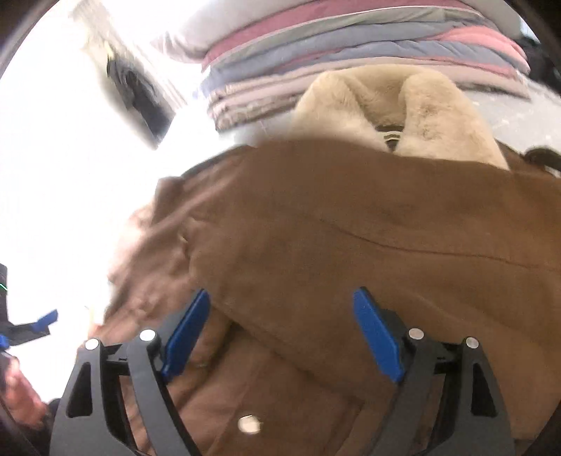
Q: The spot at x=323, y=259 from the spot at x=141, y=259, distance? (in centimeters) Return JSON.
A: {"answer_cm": 27.0}
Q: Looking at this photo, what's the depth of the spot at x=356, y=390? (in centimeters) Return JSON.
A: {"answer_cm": 11.7}
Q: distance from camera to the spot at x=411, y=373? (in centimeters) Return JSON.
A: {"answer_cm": 5.0}
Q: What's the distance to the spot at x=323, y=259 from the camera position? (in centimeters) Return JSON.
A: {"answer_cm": 19.3}
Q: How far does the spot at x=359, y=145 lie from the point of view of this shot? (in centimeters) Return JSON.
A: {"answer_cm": 20.5}
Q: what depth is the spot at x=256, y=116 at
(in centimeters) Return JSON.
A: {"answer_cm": 42.5}
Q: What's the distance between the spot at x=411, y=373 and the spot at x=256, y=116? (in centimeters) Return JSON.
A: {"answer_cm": 49.4}
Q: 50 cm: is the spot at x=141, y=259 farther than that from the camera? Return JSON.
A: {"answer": false}
